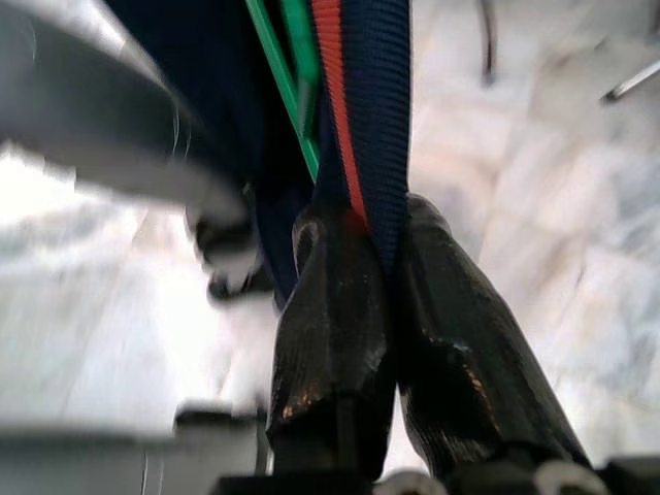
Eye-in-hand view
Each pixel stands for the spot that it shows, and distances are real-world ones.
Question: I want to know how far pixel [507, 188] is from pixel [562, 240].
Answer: Measured point to point, pixel [507, 188] and pixel [562, 240] are 15.3 centimeters apart.

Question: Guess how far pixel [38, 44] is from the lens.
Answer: Pixel [38, 44] has a depth from the camera of 24.3 centimeters.

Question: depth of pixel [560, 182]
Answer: The distance from the camera to pixel [560, 182] is 88.4 centimeters.

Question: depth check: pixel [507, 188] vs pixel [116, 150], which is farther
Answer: Given pixel [507, 188] and pixel [116, 150], the farther one from the lens is pixel [507, 188].

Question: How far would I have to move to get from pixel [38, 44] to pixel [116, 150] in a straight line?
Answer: Between pixel [38, 44] and pixel [116, 150], the distance is 7.3 centimeters.

